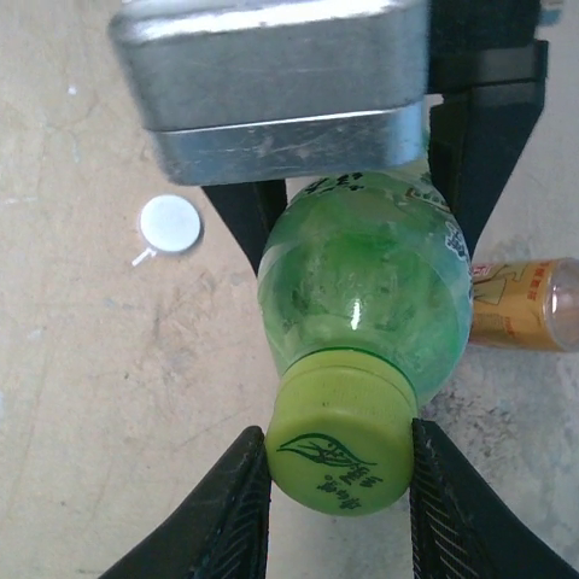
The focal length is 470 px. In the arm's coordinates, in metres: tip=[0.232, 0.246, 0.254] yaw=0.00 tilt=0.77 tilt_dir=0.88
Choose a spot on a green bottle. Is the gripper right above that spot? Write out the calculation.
Green bottle: at (364, 272)
Spot straight below the gripper: (341, 447)
Gap right in the picture ≈ 0.009 m
Gap up in the picture ≈ 0.037 m
Picture right, in the arm's axes = (cos(yaw), sin(yaw)) = (cos(0.00), sin(0.00)) = (1.000, 0.000)
Picture up, in the arm's axes = (-sin(yaw), cos(yaw)) = (0.000, 1.000)
Move = gap right × picture right + gap up × picture up = 0.009 × (1.000, 0.000) + 0.037 × (0.000, 1.000) = (0.009, 0.037) m
Target = tip + move = (0.232, 0.246) + (0.009, 0.037) = (0.241, 0.283) m
Length of the move = √(0.009² + 0.037²) = 0.038 m
Lined up (within 0.02 m)? 0.038 ≥ 0.02, so no
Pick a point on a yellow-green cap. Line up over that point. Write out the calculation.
Yellow-green cap: at (338, 443)
Spot straight below the gripper: (341, 447)
Gap right in the picture ≈ -0.007 m
Gap up in the picture ≈ 0.004 m
Picture right, in the arm's axes = (cos(yaw), sin(yaw)) = (cos(0.00), sin(0.00)) = (1.000, 0.000)
Picture up, in the arm's axes = (-sin(yaw), cos(yaw)) = (0.000, 1.000)
Move = gap right × picture right + gap up × picture up = -0.007 × (1.000, 0.000) + 0.004 × (0.000, 1.000) = (-0.007, 0.004) m
Target = tip + move = (0.232, 0.246) + (-0.007, 0.004) = (0.225, 0.250) m
Length of the move = √((-0.007)² + 0.004²) = 0.008 m
Lined up before the move (within 0.02 m)? 0.008 < 0.02, so yes
